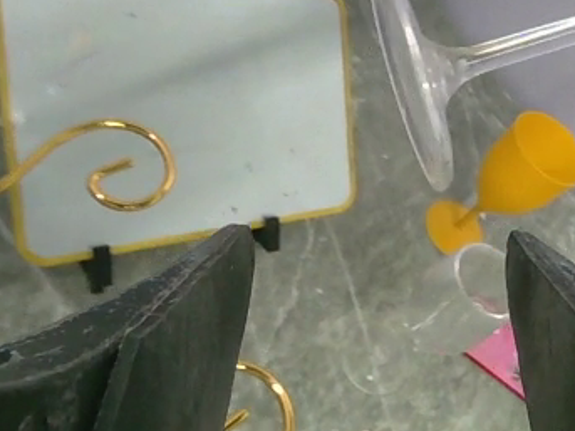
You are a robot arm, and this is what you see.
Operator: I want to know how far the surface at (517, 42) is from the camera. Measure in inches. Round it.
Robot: 8 in.
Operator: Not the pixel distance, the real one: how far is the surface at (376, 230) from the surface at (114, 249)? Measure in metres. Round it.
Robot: 0.26 m.
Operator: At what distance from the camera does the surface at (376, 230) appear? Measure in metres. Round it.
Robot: 0.67 m.
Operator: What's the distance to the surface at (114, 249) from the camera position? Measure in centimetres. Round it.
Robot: 53 cm.
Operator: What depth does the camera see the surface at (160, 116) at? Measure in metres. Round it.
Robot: 0.54 m.
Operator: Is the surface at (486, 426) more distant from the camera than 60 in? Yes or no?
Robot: No.
